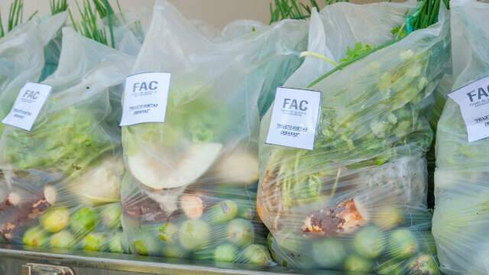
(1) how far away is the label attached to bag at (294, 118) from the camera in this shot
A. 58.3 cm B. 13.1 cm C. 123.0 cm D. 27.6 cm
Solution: C. 123.0 cm
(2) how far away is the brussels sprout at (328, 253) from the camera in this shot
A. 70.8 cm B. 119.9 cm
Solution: B. 119.9 cm
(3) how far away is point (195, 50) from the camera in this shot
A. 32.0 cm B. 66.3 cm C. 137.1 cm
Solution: C. 137.1 cm
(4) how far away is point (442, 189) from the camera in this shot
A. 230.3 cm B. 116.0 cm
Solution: B. 116.0 cm
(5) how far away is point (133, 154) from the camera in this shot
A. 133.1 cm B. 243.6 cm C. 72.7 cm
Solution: A. 133.1 cm
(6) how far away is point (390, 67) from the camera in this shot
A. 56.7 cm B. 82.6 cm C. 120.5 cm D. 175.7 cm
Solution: C. 120.5 cm
